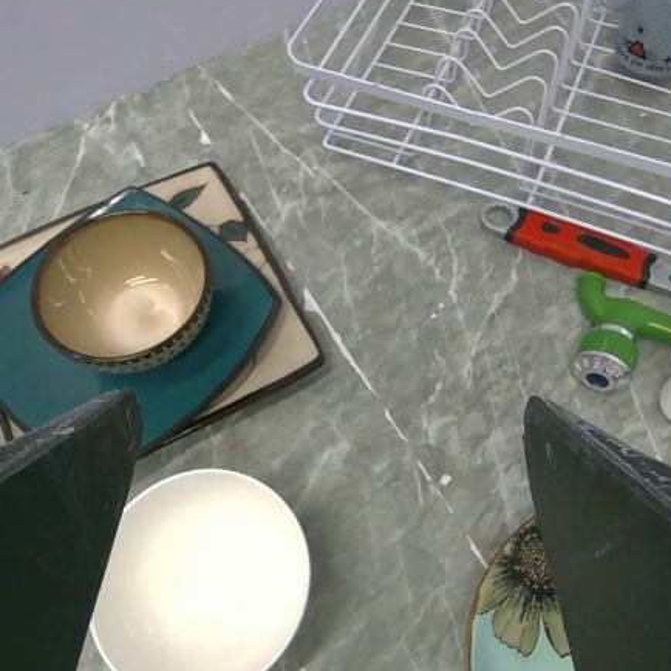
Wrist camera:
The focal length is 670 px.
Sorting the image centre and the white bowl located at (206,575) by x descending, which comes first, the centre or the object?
The centre

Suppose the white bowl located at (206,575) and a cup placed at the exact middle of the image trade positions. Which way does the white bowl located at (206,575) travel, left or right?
Right

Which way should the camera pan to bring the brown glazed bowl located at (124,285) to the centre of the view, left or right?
Left

